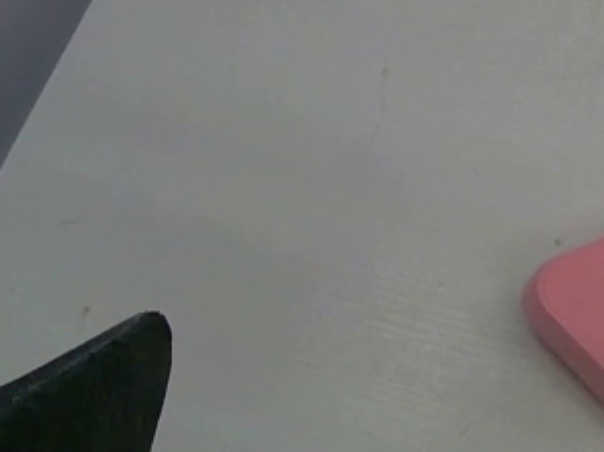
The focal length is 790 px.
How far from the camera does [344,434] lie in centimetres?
34.0

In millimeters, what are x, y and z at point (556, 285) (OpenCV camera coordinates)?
(95, 23, 286)

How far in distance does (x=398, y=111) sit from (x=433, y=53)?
3.7 cm

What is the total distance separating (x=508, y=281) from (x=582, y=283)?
0.058m

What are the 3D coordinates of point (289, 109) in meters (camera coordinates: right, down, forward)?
(-0.005, -0.059, 0.403)

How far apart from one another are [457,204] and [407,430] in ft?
0.340

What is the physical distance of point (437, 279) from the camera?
0.351m

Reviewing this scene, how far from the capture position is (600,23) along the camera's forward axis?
0.371 metres

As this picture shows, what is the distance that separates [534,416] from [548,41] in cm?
18.3

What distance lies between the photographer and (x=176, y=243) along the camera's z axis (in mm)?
395

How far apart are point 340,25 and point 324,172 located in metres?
0.085

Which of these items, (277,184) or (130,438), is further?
(277,184)

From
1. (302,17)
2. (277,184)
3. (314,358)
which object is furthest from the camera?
(302,17)

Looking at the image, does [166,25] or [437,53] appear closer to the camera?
[437,53]

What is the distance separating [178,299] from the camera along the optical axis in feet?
1.260

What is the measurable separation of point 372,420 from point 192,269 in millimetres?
113

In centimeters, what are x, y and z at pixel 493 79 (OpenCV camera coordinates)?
(9.4, -7.2, 37.7)

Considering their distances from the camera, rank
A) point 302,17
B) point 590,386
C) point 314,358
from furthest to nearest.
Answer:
point 302,17, point 314,358, point 590,386

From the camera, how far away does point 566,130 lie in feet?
1.172

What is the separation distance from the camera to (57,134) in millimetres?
437

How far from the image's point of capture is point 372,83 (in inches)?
15.56

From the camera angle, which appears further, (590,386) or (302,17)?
(302,17)

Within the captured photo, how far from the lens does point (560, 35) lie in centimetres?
37.5
